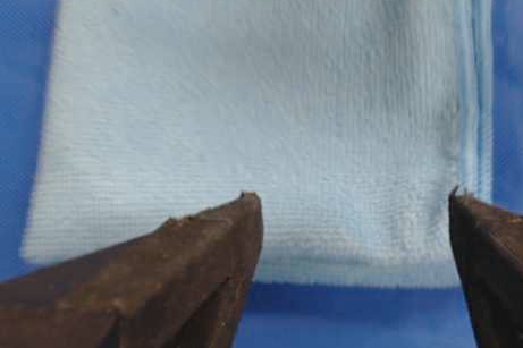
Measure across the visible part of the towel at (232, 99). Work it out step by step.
Physical size ≈ 13.9 cm
Opposite edges: (48, 95), (491, 105)
Size in the image = √((491 - 48)² + (105 - 95)²) = 443 px
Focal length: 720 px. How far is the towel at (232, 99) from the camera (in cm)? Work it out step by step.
Distance = focal length × physical size / size in the image = 720 × 13.9 / 443 = 22.6 cm
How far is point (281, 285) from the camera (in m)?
0.21
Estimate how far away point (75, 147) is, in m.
0.22
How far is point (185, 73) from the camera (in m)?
0.23
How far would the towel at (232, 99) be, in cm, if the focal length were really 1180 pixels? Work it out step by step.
Distance = focal length × physical size / size in the image = 1180 × 13.9 / 443 = 37.0 cm
